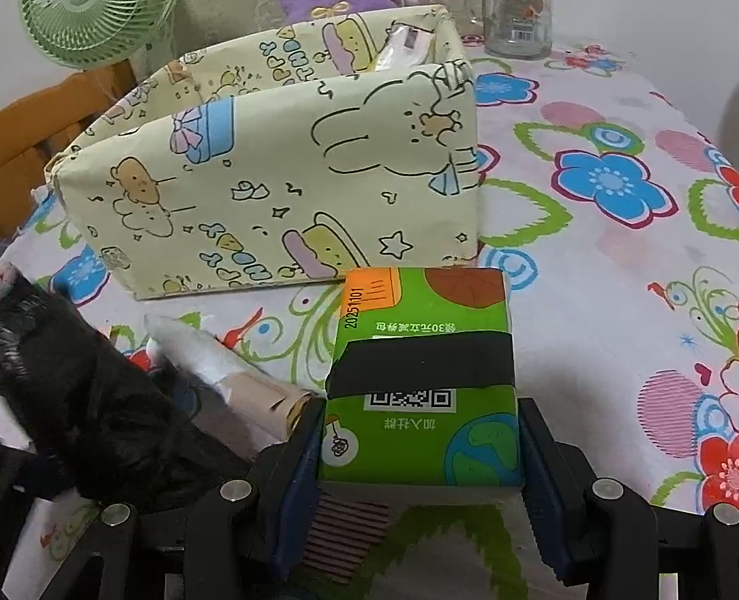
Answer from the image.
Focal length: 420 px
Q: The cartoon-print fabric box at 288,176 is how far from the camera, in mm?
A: Its depth is about 151 mm.
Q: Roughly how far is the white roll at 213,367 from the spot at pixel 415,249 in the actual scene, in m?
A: About 0.097 m.
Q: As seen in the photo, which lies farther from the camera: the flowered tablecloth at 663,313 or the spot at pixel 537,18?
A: The spot at pixel 537,18 is the farther one.
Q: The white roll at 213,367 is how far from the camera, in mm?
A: 161 mm or so.
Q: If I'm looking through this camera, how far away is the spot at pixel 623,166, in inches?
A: Close to 9.0 in.
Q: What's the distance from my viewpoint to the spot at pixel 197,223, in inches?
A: It's about 6.6 in away.
